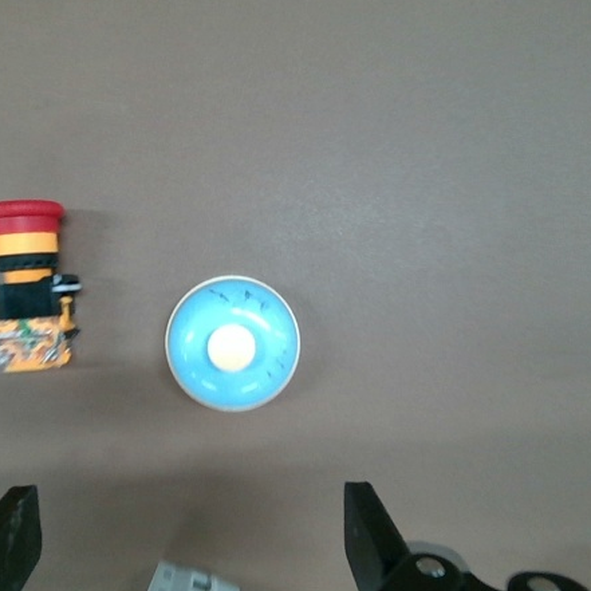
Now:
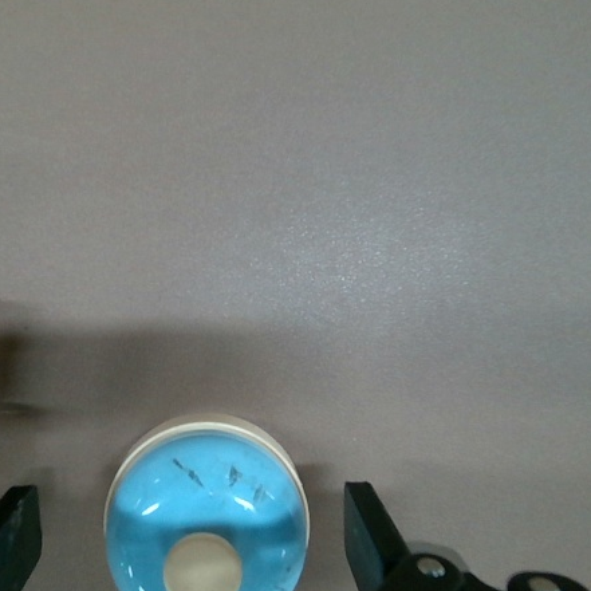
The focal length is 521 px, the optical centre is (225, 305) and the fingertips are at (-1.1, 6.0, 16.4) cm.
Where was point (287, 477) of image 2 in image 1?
[283, 302]
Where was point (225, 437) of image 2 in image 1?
[243, 280]
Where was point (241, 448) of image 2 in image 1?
[254, 286]
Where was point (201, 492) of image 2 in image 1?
[228, 304]
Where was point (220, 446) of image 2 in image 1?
[240, 283]
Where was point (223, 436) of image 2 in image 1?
[241, 279]
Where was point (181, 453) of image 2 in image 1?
[216, 287]
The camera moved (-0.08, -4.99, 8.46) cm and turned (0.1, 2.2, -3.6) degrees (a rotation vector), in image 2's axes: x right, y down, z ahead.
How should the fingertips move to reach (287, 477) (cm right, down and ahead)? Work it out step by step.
Same point in image 1: (283, 302)
Lens distortion: small
Without the rotation = (283, 302) rotated by (-0.1, -2.2, 3.6) degrees = (263, 306)
Disparity in y = 306 - 477 = -171 px
Pixels from centre = 306 - 305 = 1 px
Depth = (focal length * move down - pixels from centre * move ahead) / disparity = (521 * (-4.99) - 1 * 8.46) / (-171) = (-2599.79 - 8.46) / (-171) = -2608.25 / (-171) = 15.3 cm
Right of the camera = (x - centre x) * depth / focal length = (287 - 225) * 15.3 / 521 = 1.8 cm
Down from the camera = (y - centre y) * depth / focal length = (477 - 305) * 15.3 / 521 = 5.1 cm
From the fingertips = (right, down, depth) - fingertips = (1.8, 5.1, 15.3) - (-1.1, 6.0, 16.4) = (2.9, -0.9, -1.1) cm
Would closing now pinch that exact spot? maybe
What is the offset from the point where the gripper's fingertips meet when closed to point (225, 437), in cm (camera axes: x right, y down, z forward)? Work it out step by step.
Same point in image 1: (243, 280)
Lens distortion: small
Without the rotation = (243, 280) rotated by (-0.1, -2.2, 3.6) degrees = (225, 281)
Disparity in y = 281 - 437 = -156 px
Pixels from centre = 281 - 305 = -24 px
Depth = (focal length * move down - pixels from centre * move ahead) / disparity = (521 * (-4.99) - (-24) * 8.46) / (-156) = (-2599.79 - (-203.04)) / (-156) = -2396.75 / (-156) = 15.4 cm
Right of the camera = (x - centre x) * depth / focal length = (225 - 225) * 15.4 / 521 = 0.0 cm
Down from the camera = (y - centre y) * depth / focal length = (437 - 305) * 15.4 / 521 = 3.9 cm
From the fingertips = (right, down, depth) - fingertips = (0.0, 3.9, 15.4) - (-1.1, 6.0, 16.4) = (1.1, -2.1, -1.0) cm
Would closing now pinch that exact spot? no
